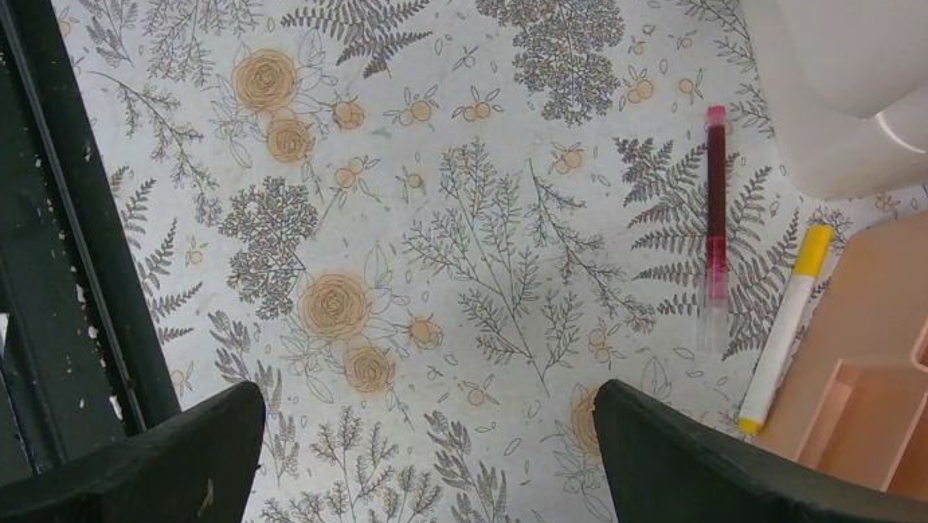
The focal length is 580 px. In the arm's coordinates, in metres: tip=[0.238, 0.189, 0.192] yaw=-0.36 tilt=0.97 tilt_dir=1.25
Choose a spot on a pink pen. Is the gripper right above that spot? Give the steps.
Pink pen: pixel (716, 308)
Spot straight below the gripper: (453, 384)
Offset right in the image ≈ 0.149 m
Offset up in the image ≈ 0.042 m
Image right, in the arm's axes = (cos(yaw), sin(yaw)) = (cos(-0.36), sin(-0.36)) = (0.936, -0.352)
Image up, in the arm's axes = (-sin(yaw), cos(yaw)) = (0.352, 0.936)
Move = offset right × image right + offset up × image up = 0.149 × (0.936, -0.352) + 0.042 × (0.352, 0.936) = (0.154, -0.013) m
Target = tip + move = (0.238, 0.189) + (0.154, -0.013) = (0.392, 0.176) m
Distance to move = √(0.154² + (-0.013)²) = 0.155 m
Lined up (within 0.02 m)? 0.155 ≥ 0.02, so no
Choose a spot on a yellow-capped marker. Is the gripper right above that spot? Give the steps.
Yellow-capped marker: pixel (815, 248)
Spot straight below the gripper: (453, 384)
Offset right in the image ≈ 0.203 m
Offset up in the image ≈ 0.074 m
Image right, in the arm's axes = (cos(yaw), sin(yaw)) = (cos(-0.36), sin(-0.36)) = (0.936, -0.352)
Image up, in the arm's axes = (-sin(yaw), cos(yaw)) = (0.352, 0.936)
Move = offset right × image right + offset up × image up = 0.203 × (0.936, -0.352) + 0.074 × (0.352, 0.936) = (0.216, -0.002) m
Target = tip + move = (0.238, 0.189) + (0.216, -0.002) = (0.454, 0.187) m
Distance to move = √(0.216² + (-0.002)²) = 0.216 m
Lined up (within 0.02 m)? 0.216 ≥ 0.02, so no
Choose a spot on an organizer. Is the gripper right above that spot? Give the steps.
Organizer: pixel (883, 413)
Spot straight below the gripper: (453, 384)
Offset right in the image ≈ 0.208 m
Offset up in the image ≈ -0.015 m
Image right, in the arm's axes = (cos(yaw), sin(yaw)) = (cos(-0.36), sin(-0.36)) = (0.936, -0.352)
Image up, in the arm's axes = (-sin(yaw), cos(yaw)) = (0.352, 0.936)
Move = offset right × image right + offset up × image up = 0.208 × (0.936, -0.352) + (-0.015) × (0.352, 0.936) = (0.189, -0.087) m
Target = tip + move = (0.238, 0.189) + (0.189, -0.087) = (0.427, 0.102) m
Distance to move = √(0.189² + (-0.087)²) = 0.208 m
Lined up (within 0.02 m)? 0.208 ≥ 0.02, so no
